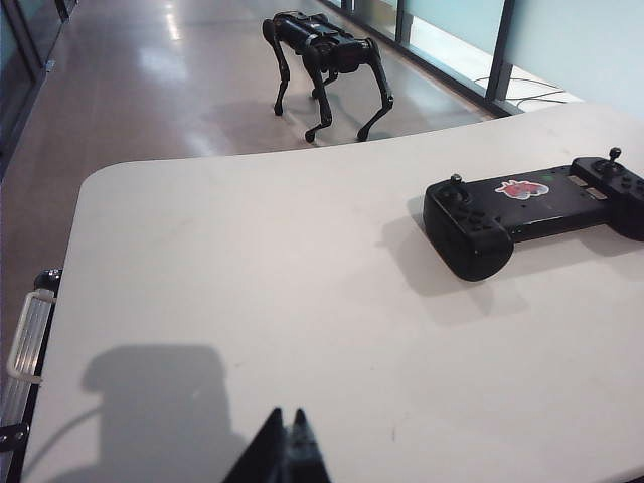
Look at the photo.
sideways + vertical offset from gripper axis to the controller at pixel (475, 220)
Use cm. 12.9 cm right and 9.1 cm down
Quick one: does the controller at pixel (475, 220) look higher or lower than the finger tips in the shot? higher
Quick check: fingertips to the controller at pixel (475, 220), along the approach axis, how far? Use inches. 11.1 in
